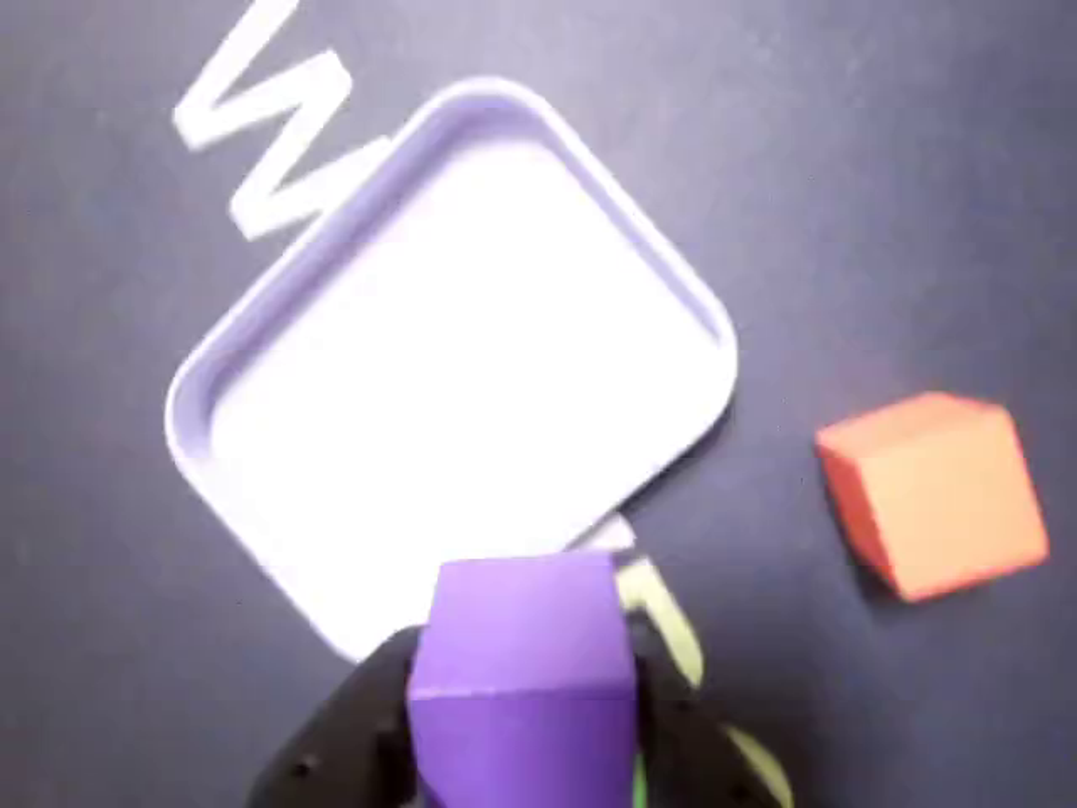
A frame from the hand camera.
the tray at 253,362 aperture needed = 11.4 centimetres
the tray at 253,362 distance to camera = 14.2 centimetres
